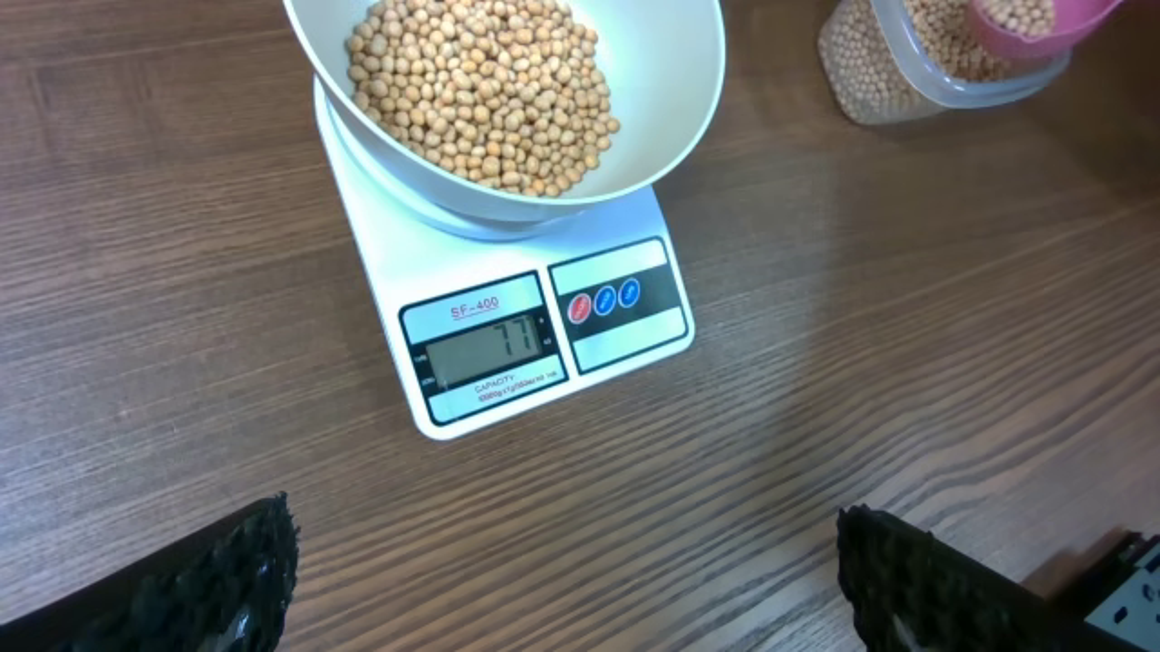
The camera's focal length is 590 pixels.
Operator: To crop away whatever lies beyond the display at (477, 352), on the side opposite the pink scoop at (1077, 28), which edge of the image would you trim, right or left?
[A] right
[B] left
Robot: B
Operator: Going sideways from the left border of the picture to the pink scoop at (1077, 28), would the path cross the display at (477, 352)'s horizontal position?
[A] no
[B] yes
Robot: B
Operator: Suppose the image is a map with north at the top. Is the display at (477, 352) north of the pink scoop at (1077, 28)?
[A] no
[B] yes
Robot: A
